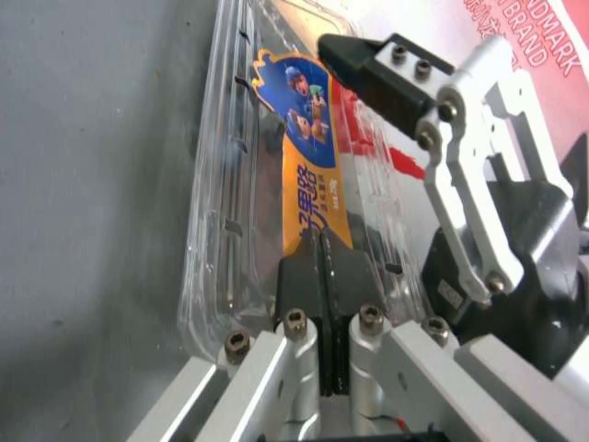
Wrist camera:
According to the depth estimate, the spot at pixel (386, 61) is 4.2 inches from the camera.
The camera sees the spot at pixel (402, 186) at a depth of 8.4 inches.
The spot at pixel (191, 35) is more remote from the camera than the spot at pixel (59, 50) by 2.6 inches.
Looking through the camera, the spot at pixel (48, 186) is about 3.7 inches away.
